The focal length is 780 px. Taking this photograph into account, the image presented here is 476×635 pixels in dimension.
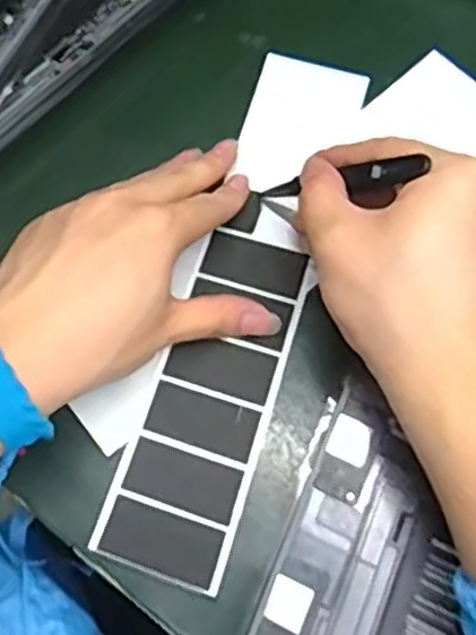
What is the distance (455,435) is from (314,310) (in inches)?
4.55

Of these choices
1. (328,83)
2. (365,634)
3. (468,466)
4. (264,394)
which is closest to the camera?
(468,466)

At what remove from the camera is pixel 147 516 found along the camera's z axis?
34.7 centimetres

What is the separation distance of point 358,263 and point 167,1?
214 millimetres

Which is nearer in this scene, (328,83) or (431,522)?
(431,522)

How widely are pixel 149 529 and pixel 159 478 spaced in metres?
0.022

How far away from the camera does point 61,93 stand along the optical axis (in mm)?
396

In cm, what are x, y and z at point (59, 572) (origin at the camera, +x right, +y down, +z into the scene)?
(-11.1, 15.6, 49.5)

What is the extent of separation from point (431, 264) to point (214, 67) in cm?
20.1

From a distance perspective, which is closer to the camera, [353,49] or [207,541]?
[207,541]

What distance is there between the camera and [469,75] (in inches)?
16.39

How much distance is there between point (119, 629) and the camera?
1.586 feet

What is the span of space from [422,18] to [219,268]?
18.9cm

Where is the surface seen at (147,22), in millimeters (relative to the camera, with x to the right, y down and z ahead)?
(-49, -163, 410)

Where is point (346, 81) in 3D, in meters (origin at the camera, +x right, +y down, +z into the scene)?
(0.059, -0.128, 0.416)

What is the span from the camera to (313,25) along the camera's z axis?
0.433 meters

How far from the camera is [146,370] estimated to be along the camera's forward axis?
0.367 metres

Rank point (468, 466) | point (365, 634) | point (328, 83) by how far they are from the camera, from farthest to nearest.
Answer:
point (328, 83) → point (365, 634) → point (468, 466)

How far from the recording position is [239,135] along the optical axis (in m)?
0.408

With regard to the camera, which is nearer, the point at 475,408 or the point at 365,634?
the point at 475,408

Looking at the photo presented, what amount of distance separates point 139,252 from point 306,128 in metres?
0.142

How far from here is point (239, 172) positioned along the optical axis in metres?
0.400

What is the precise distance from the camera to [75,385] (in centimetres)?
31.1
